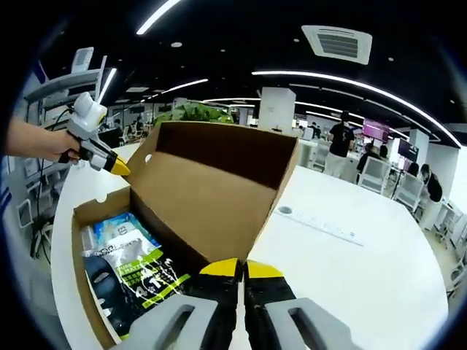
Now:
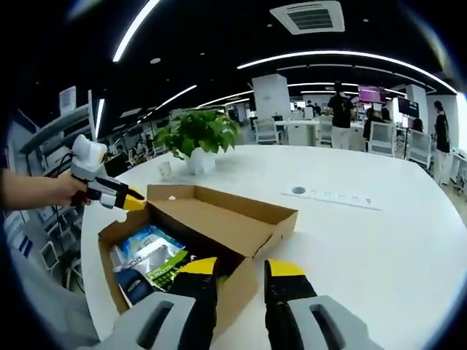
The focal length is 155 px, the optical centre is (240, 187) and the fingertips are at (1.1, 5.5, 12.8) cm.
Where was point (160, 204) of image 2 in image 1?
[142, 193]
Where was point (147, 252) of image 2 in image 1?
[120, 243]
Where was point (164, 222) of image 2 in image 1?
[142, 213]
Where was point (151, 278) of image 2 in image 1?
[120, 273]
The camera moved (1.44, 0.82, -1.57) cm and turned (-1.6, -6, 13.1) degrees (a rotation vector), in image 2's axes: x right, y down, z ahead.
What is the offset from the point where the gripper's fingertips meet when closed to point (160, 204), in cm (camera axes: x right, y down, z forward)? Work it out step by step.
Match in image 1: (142, 193)
Lens distortion: too large to triangulate
Depth by eye ≈ 30.5 cm
Right of the camera ≈ -17.6 cm
Down from the camera ≈ 3.8 cm
Offset = (right, down, depth) - fingertips = (-17.6, 3.8, 30.5) - (1.1, 5.5, 12.8) = (-18.7, -1.7, 17.7) cm
Between the fingers? no
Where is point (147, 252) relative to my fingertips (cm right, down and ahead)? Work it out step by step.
Match in image 1: (120, 243)
Lens distortion: too large to triangulate
Depth by eye ≈ 20.6 cm
Right of the camera ≈ -15.4 cm
Down from the camera ≈ 10.8 cm
Offset = (right, down, depth) - fingertips = (-15.4, 10.8, 20.6) - (1.1, 5.5, 12.8) = (-16.5, 5.3, 7.8) cm
Between the fingers? no
